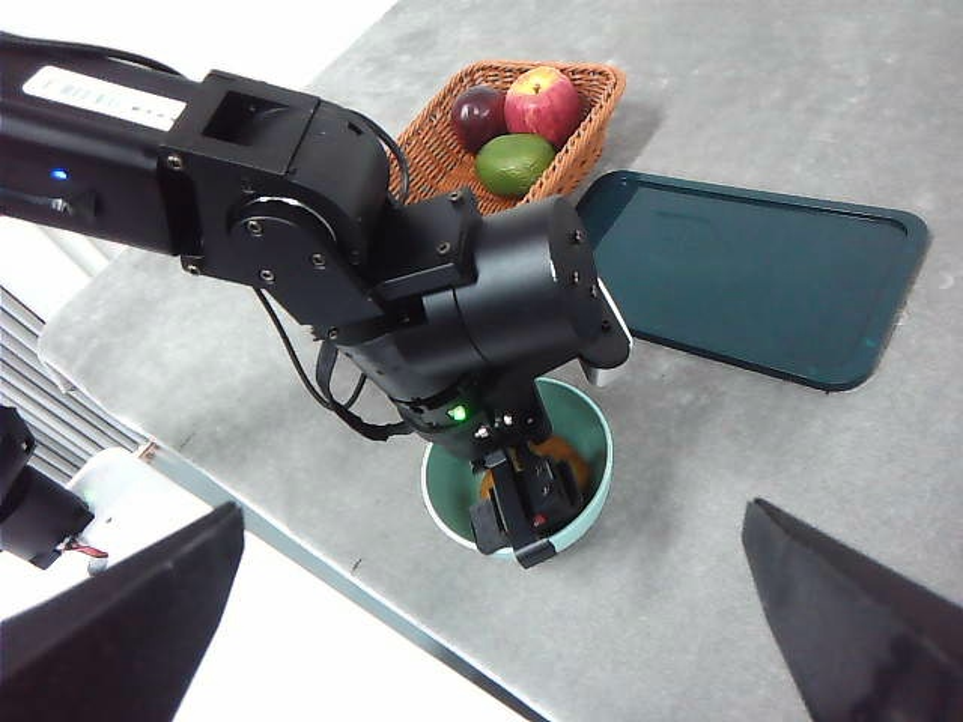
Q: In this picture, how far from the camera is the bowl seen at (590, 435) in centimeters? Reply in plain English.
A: From the lens, the bowl seen at (590, 435) is about 42.3 cm away.
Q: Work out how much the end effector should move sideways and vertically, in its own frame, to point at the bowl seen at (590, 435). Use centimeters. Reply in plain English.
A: The in-plane displacement from the gripper axis to the bowl seen at (590, 435) amounts to 6.0 cm right and 12.6 cm down.
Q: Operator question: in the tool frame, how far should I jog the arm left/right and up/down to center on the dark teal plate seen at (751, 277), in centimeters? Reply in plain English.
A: To center the dark teal plate seen at (751, 277) on the tool axis, the gripper moves 19.0 cm right and 5.3 cm down.
